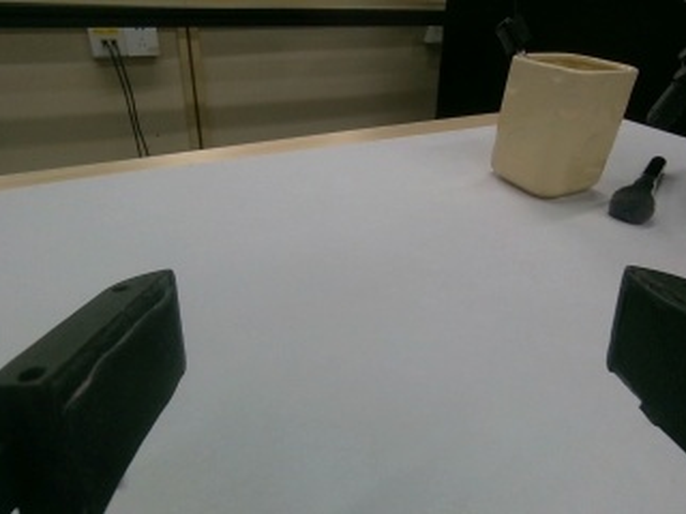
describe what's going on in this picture a gripper with two dark jaws is held open over a mostly empty white tabletop. toward the far right there's a cream squarish cup with a small dark object next to it. behind the table is a beige wall with an outlet and cables hanging from it.
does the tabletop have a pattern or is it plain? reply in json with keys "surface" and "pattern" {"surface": "tabletop", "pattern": "plain"}
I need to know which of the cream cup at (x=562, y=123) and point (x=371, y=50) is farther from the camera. point (x=371, y=50)
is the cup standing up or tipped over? the cup is standing upright.
